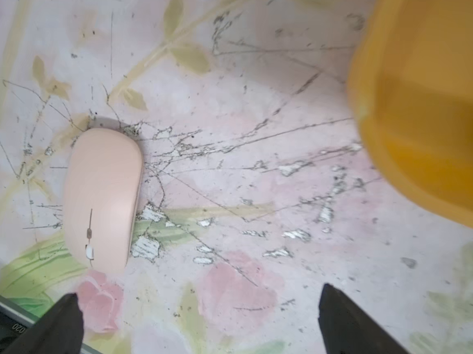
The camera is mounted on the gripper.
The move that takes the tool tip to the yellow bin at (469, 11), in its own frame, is 13.6 centimetres right, 8.5 centimetres up and 9.3 centimetres forward.
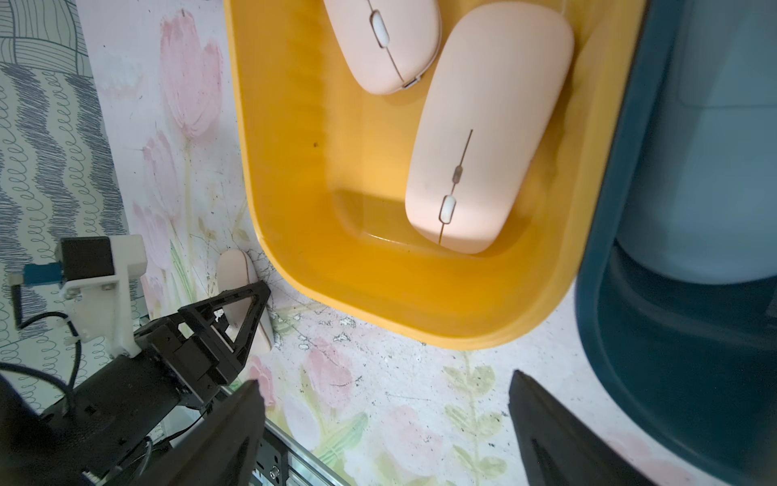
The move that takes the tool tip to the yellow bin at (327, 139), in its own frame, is 4.1 centimetres left, 6.1 centimetres up and 13.7 centimetres forward.
